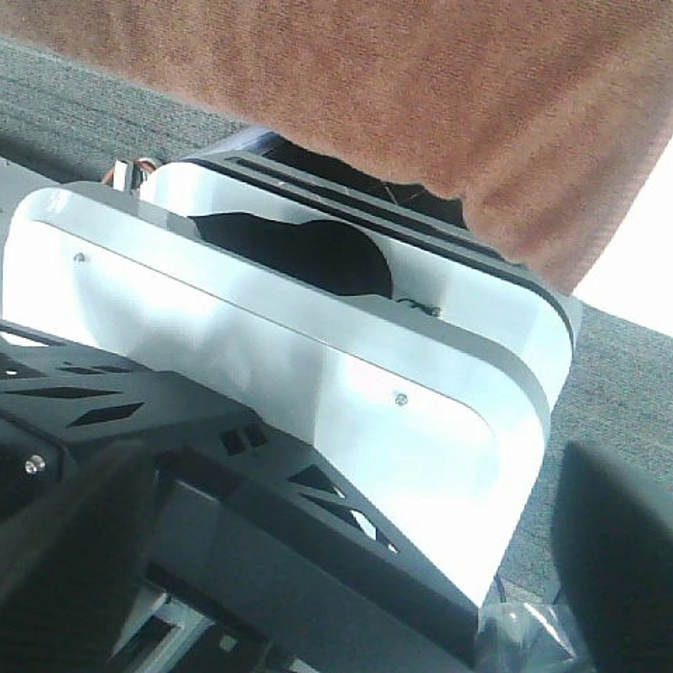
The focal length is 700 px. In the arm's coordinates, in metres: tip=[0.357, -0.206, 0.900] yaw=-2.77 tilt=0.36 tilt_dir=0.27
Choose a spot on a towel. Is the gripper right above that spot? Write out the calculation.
Towel: pixel (536, 111)
Where the gripper would land: (497, 264)
Gap right in the image ≈ 0.010 m
Gap up in the image ≈ 0.056 m
Image right, in the arm's axes = (cos(yaw), sin(yaw)) = (cos(-2.77), sin(-2.77)) = (-0.932, -0.363)
Image up, in the arm's axes = (-sin(yaw), cos(yaw)) = (0.363, -0.932)
Move = gap right × image right + gap up × image up = 0.010 × (-0.932, -0.363) + 0.056 × (0.363, -0.932) = (0.011, -0.056) m
Target = tip + move = (0.357, -0.206) + (0.011, -0.056) = (0.368, -0.262) m
Length of the move = √(0.011² + (-0.056)²) = 0.057 m
Lined up (within 0.02 m)? 0.057 ≥ 0.02, so no
